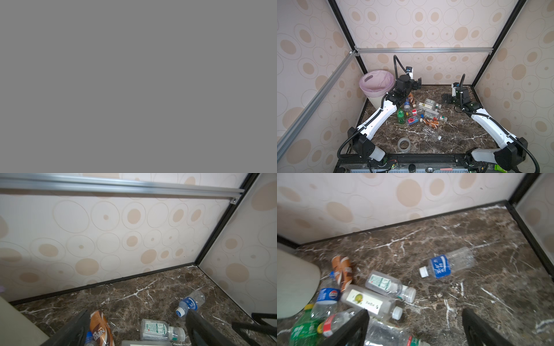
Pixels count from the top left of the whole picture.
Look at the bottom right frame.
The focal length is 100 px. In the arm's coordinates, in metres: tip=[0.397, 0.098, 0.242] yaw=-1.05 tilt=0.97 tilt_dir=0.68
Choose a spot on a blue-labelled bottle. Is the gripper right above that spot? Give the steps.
Blue-labelled bottle: pixel (441, 266)
Going straight down, the gripper lands at: (432, 312)
Gap right in the image ≈ 0.044 m
Gap up in the image ≈ 0.112 m
Image right, in the arm's axes = (cos(yaw), sin(yaw)) = (cos(-1.05), sin(-1.05)) = (0.498, -0.867)
Image up, in the arm's axes = (-sin(yaw), cos(yaw)) = (0.867, 0.498)
Move = gap right × image right + gap up × image up = 0.044 × (0.498, -0.867) + 0.112 × (0.867, 0.498) = (0.119, 0.018) m
Goal = tip + move = (0.397, 0.098) + (0.119, 0.018) = (0.516, 0.116) m
Distance to move = √(0.119² + 0.018²) = 0.120 m
Lined up (within 0.02 m)? 0.120 ≥ 0.02, so no
